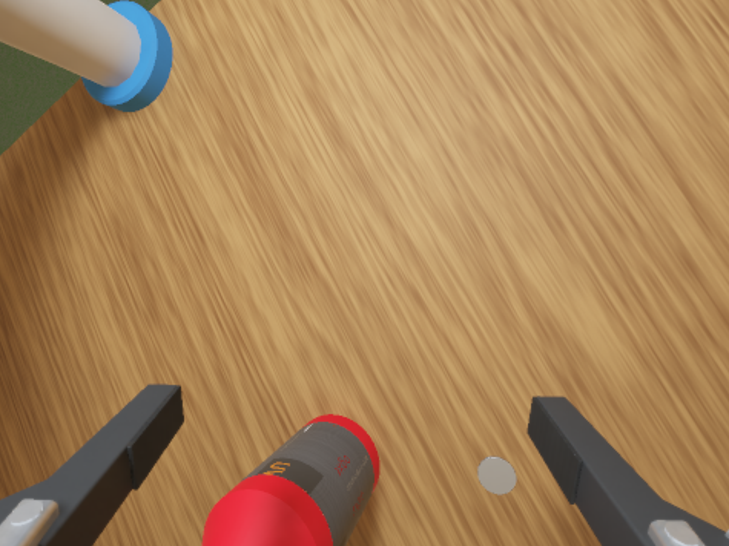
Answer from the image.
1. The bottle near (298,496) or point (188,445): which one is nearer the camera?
The bottle near (298,496).
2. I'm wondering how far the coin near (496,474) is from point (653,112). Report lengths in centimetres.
Best guess: 24.4cm.
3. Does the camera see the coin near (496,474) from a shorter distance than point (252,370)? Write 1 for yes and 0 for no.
1
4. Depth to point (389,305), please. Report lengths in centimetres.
28.6cm.
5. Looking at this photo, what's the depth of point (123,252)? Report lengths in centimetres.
It's 36.1cm away.
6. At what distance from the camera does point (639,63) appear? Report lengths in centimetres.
23.6cm from the camera.
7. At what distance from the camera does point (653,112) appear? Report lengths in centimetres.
The depth is 23.5cm.
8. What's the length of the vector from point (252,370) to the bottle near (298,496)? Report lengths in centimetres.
Around 13.5cm.
